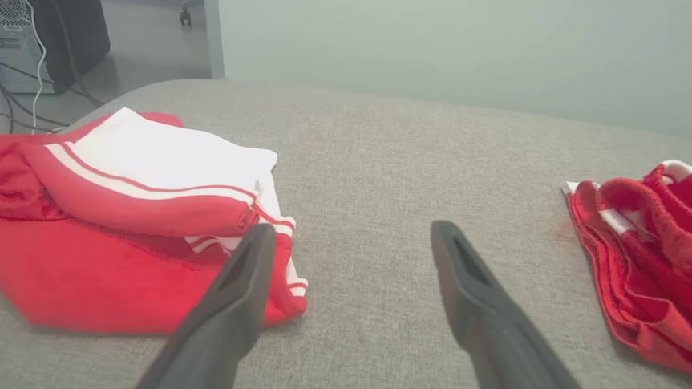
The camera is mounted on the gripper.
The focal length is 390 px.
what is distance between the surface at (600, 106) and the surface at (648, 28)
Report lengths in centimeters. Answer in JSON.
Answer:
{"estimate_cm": 15.0}
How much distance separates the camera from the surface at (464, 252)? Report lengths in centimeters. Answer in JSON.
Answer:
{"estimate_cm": 9.0}
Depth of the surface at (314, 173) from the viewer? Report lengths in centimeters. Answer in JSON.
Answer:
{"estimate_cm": 30.8}
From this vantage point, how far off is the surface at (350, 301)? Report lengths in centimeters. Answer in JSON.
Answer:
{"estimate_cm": 21.7}
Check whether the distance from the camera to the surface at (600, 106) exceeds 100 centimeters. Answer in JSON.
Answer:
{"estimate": false}
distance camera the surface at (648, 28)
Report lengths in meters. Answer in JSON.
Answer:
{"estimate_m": 0.636}
